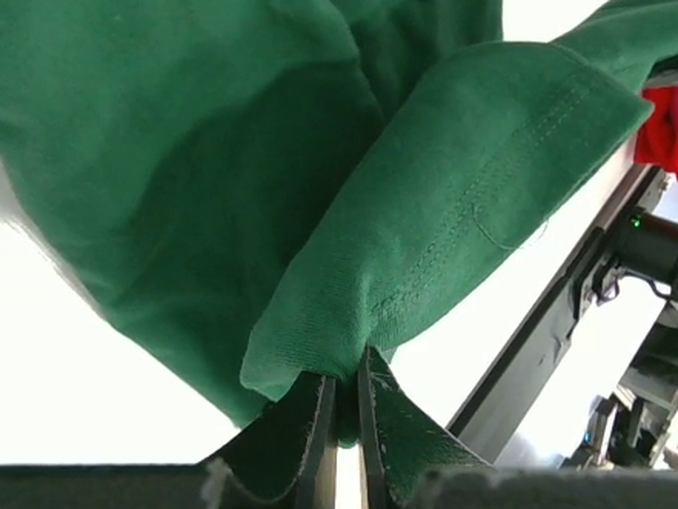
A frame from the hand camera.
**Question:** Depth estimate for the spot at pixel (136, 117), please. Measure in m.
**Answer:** 0.152

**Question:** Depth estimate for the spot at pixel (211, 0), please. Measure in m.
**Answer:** 0.158

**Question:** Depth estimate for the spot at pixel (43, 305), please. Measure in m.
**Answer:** 0.167

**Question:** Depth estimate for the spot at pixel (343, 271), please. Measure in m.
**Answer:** 0.150

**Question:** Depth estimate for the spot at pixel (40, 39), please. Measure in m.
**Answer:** 0.123

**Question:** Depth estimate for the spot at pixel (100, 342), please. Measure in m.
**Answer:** 0.187

